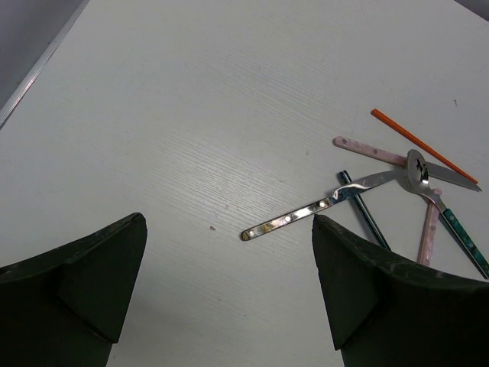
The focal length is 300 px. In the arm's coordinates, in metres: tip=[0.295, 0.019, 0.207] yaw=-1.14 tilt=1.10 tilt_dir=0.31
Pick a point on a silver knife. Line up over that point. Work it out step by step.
Silver knife: pixel (359, 186)
Where the gripper would land: (194, 235)
Offset right in the picture ~ 0.207 m
Offset up in the picture ~ 0.063 m
Picture right, in the arm's axes = (cos(yaw), sin(yaw)) = (cos(-1.14), sin(-1.14)) = (0.418, -0.909)
Picture up, in the arm's axes = (-sin(yaw), cos(yaw)) = (0.909, 0.418)
Move = offset right * picture right + offset up * picture up = 0.207 * (0.418, -0.909) + 0.063 * (0.909, 0.418) = (0.144, -0.162) m
Goal = tip + move = (0.295, 0.019) + (0.144, -0.162) = (0.439, -0.143) m
Length of the move = sqrt(0.144**2 + (-0.162)**2) = 0.217 m
Already lined up (within 0.02 m)? 0.217 >= 0.02, so no
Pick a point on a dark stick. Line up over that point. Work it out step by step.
Dark stick: pixel (345, 177)
Where the gripper would land: (194, 235)
Offset right in the picture ~ 0.188 m
Offset up in the picture ~ 0.074 m
Picture right, in the arm's axes = (cos(yaw), sin(yaw)) = (cos(-1.14), sin(-1.14)) = (0.418, -0.909)
Picture up, in the arm's axes = (-sin(yaw), cos(yaw)) = (0.909, 0.418)
Move = offset right * picture right + offset up * picture up = 0.188 * (0.418, -0.909) + 0.074 * (0.909, 0.418) = (0.146, -0.140) m
Goal = tip + move = (0.295, 0.019) + (0.146, -0.140) = (0.441, -0.121) m
Length of the move = sqrt(0.146**2 + (-0.140)**2) = 0.202 m
Already lined up (within 0.02 m)? 0.202 >= 0.02, so no
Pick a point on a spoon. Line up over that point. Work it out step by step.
Spoon: pixel (416, 170)
Where the gripper would land: (194, 235)
Offset right in the picture ~ 0.280 m
Offset up in the picture ~ 0.085 m
Picture right, in the arm's axes = (cos(yaw), sin(yaw)) = (cos(-1.14), sin(-1.14)) = (0.418, -0.909)
Picture up, in the arm's axes = (-sin(yaw), cos(yaw)) = (0.909, 0.418)
Move = offset right * picture right + offset up * picture up = 0.280 * (0.418, -0.909) + 0.085 * (0.909, 0.418) = (0.194, -0.219) m
Goal = tip + move = (0.295, 0.019) + (0.194, -0.219) = (0.489, -0.200) m
Length of the move = sqrt(0.194**2 + (-0.219)**2) = 0.293 m
Already lined up (within 0.02 m)? 0.293 >= 0.02, so no
